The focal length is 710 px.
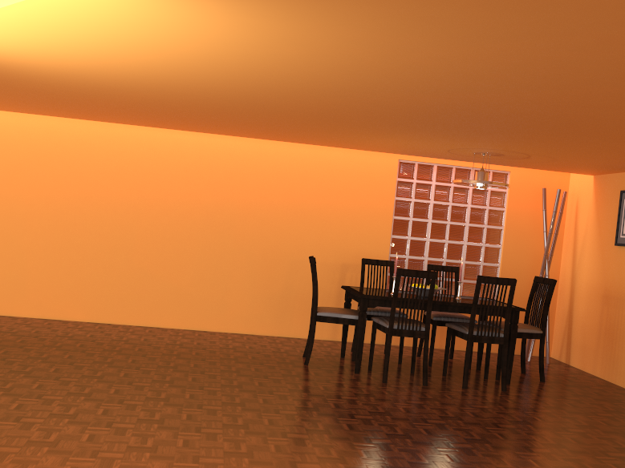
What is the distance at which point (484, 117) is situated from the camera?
12.8 feet

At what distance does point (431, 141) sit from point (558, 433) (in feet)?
7.09

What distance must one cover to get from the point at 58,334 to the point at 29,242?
106cm

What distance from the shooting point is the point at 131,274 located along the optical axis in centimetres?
625

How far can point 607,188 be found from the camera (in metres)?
6.12

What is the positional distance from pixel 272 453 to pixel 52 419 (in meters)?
1.08

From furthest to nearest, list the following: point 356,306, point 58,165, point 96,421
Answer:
point 356,306 → point 58,165 → point 96,421

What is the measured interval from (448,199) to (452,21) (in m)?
4.50

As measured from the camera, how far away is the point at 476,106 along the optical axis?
3.61 meters

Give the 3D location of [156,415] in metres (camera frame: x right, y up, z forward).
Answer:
(-0.79, -0.92, 3.58)

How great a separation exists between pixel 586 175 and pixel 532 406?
2.71 m

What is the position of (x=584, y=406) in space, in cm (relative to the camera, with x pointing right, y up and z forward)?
(182, -116, 479)

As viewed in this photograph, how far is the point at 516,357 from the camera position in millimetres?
6573

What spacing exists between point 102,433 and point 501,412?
7.99 ft

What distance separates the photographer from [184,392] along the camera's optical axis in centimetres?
411

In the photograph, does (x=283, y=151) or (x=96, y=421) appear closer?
(x=96, y=421)

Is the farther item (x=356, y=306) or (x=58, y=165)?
(x=356, y=306)

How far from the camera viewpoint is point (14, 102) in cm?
508

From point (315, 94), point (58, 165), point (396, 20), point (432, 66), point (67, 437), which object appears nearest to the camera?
point (396, 20)

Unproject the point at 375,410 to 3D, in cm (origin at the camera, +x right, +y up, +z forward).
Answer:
(36, -103, 412)

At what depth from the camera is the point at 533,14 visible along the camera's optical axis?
2.10 m

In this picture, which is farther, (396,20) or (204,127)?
(204,127)

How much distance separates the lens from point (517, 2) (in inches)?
79.3
